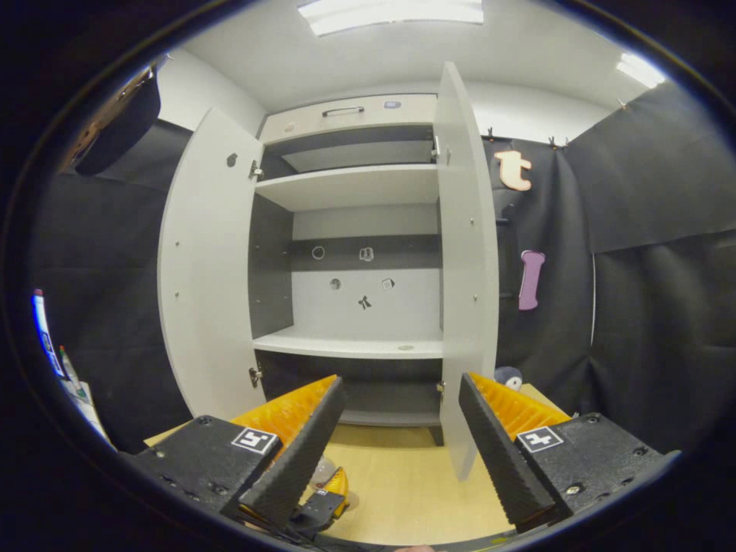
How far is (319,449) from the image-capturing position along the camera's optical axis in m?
0.09

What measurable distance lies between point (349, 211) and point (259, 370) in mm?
635

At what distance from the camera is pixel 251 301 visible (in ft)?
1.96

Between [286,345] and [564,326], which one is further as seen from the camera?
[564,326]

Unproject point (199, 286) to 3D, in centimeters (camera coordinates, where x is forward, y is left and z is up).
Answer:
(40.3, 33.4, -2.0)

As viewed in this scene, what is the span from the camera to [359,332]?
0.81 metres

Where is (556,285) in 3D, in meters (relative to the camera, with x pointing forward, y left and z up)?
(0.878, -0.852, -0.045)

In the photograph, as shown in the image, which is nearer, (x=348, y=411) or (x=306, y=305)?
(x=348, y=411)

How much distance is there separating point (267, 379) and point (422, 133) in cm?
87.7

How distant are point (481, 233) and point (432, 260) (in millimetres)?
543

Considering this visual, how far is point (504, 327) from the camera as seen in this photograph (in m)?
0.96

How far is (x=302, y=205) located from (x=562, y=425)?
2.700 feet

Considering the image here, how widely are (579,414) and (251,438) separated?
5.029 ft

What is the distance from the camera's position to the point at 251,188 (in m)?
0.55

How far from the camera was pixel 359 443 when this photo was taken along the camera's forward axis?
0.54 metres

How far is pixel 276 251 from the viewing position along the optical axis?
73.1cm

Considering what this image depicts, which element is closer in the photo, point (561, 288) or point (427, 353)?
point (427, 353)

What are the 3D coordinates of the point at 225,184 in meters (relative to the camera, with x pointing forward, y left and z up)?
(0.446, 0.321, 0.228)

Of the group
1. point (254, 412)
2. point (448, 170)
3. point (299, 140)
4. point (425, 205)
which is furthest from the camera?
point (425, 205)

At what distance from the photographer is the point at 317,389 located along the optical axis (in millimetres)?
129

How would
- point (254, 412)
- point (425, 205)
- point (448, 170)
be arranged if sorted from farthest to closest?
point (425, 205)
point (448, 170)
point (254, 412)

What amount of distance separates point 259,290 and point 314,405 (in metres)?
0.59

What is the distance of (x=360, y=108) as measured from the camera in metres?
0.51
